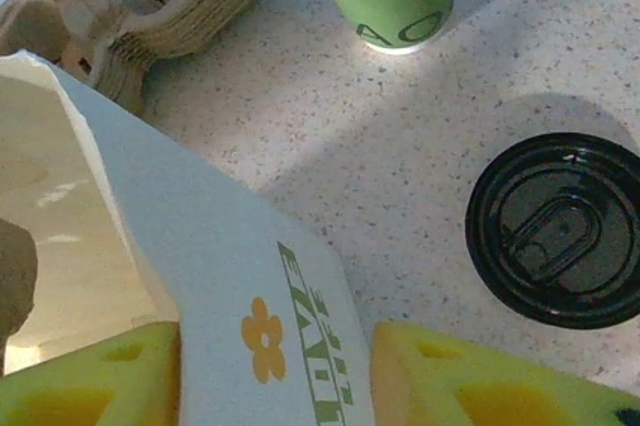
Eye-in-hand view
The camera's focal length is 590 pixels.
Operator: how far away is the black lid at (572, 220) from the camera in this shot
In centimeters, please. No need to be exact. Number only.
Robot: 28
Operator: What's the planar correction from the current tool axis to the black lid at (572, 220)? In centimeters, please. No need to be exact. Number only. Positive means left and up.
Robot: (-14, -9)
